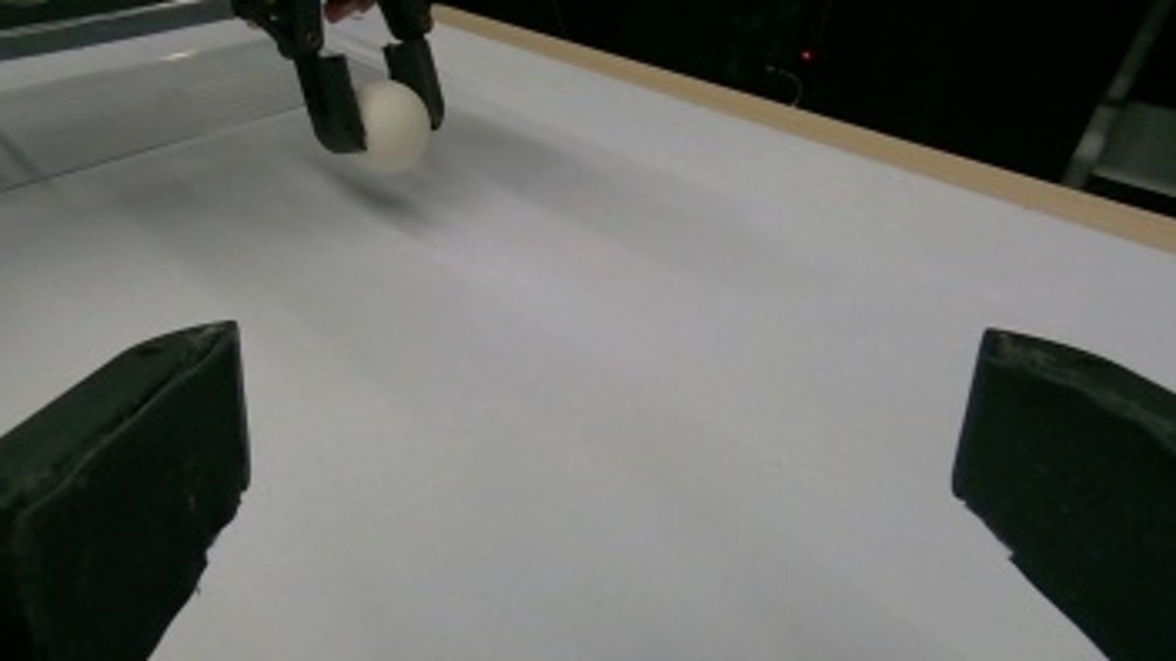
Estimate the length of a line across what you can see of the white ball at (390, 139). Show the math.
True size ≈ 3.7 cm
Endpoints: (388, 172), (396, 86)
Size in the image = √((396 − 388)² + (172 − 86)²) = 86 px
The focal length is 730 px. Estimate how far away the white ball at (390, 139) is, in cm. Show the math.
Depth = focal length × true size ÷ size in the image = 730 × 3.7 ÷ 86 = 31.4 cm
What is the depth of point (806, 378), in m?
0.260
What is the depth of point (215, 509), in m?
0.080
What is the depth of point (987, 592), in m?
0.191
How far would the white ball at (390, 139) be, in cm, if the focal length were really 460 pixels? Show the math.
Depth = focal length × true size ÷ size in the image = 460 × 3.7 ÷ 86 = 19.8 cm
